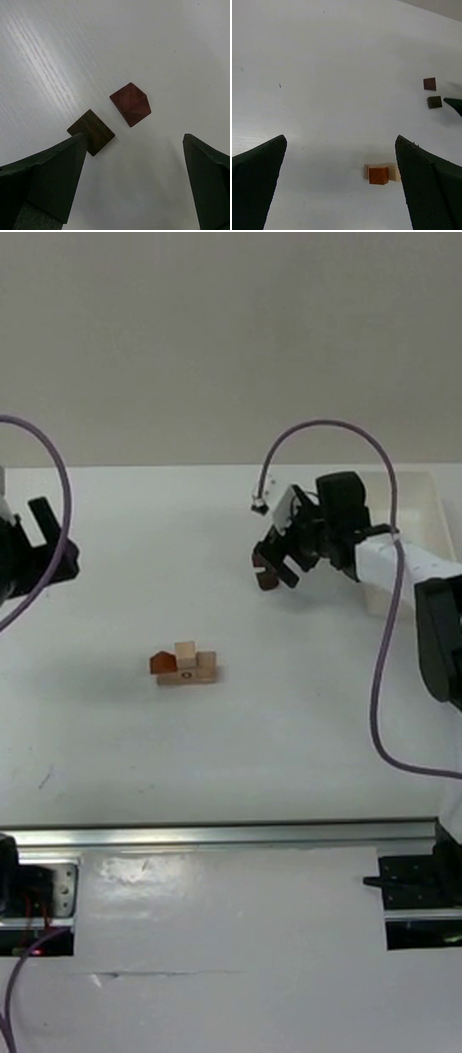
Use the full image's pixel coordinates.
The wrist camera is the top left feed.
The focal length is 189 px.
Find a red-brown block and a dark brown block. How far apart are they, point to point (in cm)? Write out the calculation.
Red-brown block: at (131, 104), depth ≈ 19.0 cm
Dark brown block: at (91, 132), depth ≈ 17.7 cm
Gap across the image ≈ 4.6 cm
Depth gap = 19.0 - 17.7 = 1.3 cm
Total distance = √(gap across the image² + depth gap²) = √(4.6² + 1.3²) = 4.8 cm
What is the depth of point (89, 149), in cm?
17.6
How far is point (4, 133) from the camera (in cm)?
17.3
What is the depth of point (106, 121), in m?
0.20
